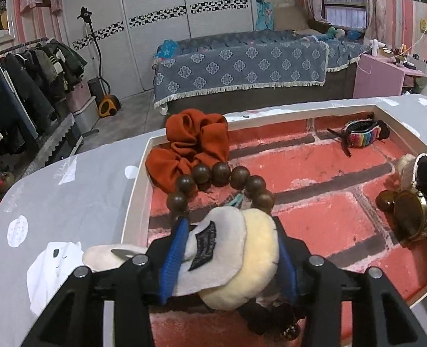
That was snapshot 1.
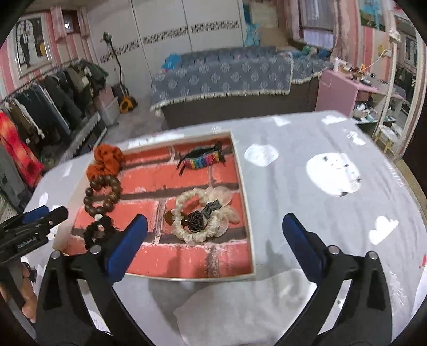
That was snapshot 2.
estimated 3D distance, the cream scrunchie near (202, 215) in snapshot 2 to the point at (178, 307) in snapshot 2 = 12.0 cm.
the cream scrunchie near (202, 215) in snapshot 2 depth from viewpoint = 19.1 cm.
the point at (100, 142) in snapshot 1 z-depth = 203.9 cm.
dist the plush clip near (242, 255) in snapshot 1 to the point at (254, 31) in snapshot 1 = 342.6 cm.
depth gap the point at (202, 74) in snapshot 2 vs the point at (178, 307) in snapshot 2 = 105.9 cm.
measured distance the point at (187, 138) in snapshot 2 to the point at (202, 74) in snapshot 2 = 115.2 cm.
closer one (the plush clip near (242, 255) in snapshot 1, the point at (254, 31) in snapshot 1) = The plush clip near (242, 255) in snapshot 1.
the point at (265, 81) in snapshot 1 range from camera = 132.9 cm.
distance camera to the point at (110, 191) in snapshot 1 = 23.1 cm.
